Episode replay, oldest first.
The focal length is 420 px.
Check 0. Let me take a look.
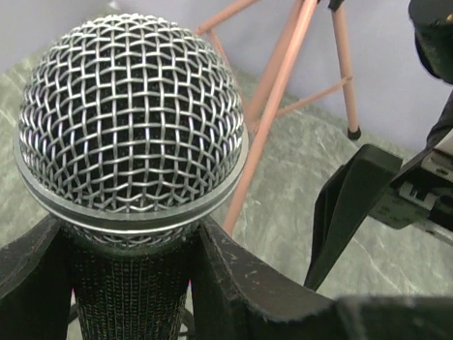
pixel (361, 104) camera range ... 0.773 metres
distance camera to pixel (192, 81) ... 0.085 metres
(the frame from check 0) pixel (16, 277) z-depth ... 0.077 metres
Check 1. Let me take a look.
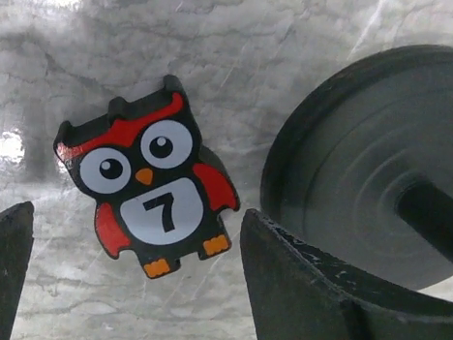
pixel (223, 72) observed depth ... 0.152 metres
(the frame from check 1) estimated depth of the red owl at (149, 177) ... 0.144 metres
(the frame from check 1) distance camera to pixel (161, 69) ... 0.146 metres
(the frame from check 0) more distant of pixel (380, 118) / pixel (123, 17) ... pixel (380, 118)
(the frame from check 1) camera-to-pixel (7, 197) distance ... 0.155 metres
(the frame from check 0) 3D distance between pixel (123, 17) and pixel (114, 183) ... 0.035 metres
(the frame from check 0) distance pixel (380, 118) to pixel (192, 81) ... 0.749 metres
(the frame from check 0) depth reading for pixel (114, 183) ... 0.080 metres
